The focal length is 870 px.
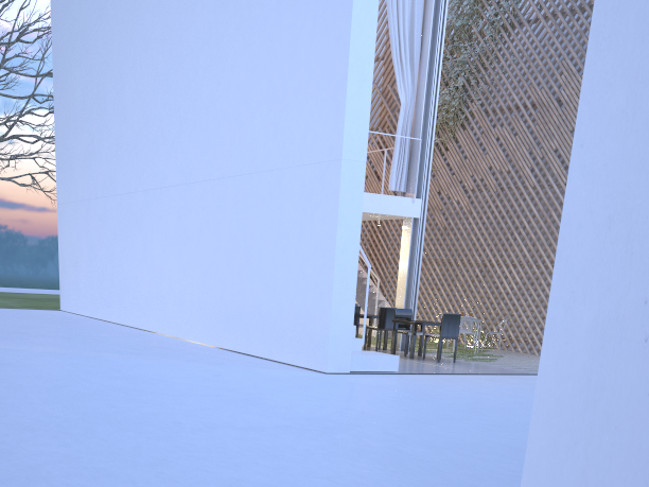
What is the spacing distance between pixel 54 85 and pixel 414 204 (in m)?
6.15

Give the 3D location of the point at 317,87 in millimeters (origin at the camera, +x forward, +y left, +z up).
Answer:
(6829, 54, 969)

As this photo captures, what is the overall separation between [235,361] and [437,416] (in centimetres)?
270

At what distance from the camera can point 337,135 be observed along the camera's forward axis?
258 inches

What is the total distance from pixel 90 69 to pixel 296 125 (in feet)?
17.3

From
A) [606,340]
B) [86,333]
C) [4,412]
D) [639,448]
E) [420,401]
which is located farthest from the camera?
[86,333]

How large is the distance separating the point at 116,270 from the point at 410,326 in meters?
3.87

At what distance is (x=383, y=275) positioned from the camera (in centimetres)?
1211

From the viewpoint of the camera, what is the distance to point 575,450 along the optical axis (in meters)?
1.68

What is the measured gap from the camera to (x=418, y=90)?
9.19 m

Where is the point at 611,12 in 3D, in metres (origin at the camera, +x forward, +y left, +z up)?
(1.79, -0.49, 0.36)

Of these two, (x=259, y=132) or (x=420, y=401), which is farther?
(x=259, y=132)

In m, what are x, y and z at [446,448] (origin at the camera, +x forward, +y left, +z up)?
(3.66, -0.52, -0.81)

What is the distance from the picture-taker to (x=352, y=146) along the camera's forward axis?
6511 mm

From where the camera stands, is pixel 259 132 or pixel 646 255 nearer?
pixel 646 255

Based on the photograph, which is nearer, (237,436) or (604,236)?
(604,236)

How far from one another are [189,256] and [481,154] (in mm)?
3835

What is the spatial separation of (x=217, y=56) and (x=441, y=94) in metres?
3.92

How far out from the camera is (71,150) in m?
12.4

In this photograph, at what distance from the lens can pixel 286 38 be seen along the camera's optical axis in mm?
7271

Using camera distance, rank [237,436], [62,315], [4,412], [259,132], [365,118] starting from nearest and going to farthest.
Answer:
[237,436] → [4,412] → [365,118] → [259,132] → [62,315]

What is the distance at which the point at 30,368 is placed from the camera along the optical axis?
559 cm

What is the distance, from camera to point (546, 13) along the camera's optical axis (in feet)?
34.3
